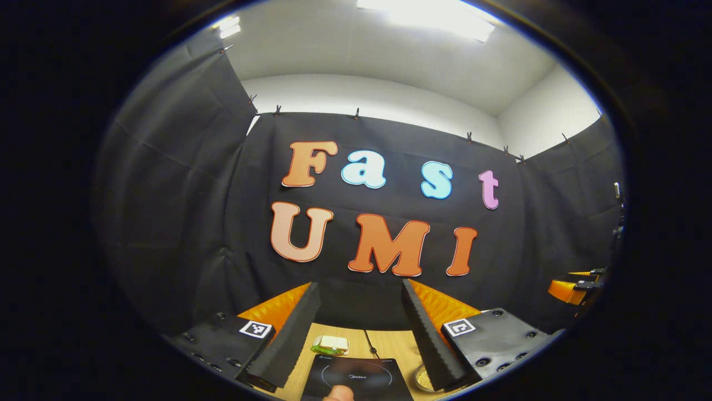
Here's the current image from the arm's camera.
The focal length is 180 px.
1. Find the depth of pixel 336,285.
[1] 14.8 centimeters
[2] 31.3 centimeters
[3] 66.1 centimeters
3
2. Would you say pixel 359,285 sits under 100 centimeters away from the camera?
[1] Yes
[2] No
1
3. How far off is pixel 446,252 from whoever took this picture?
[1] 39.6 centimeters
[2] 112.0 centimeters
[3] 66.6 centimeters
3
4. Along the viewing direction, how far away is pixel 356,274?
[1] 133.3 centimeters
[2] 66.7 centimeters
2
5. Report the point-to-point distance between pixel 435,307 and pixel 336,285.
[1] 34.4 centimeters
[2] 66.8 centimeters
2
6. From where this photo was taken, how far away is pixel 460,179?
[1] 145.3 centimeters
[2] 71.1 centimeters
2
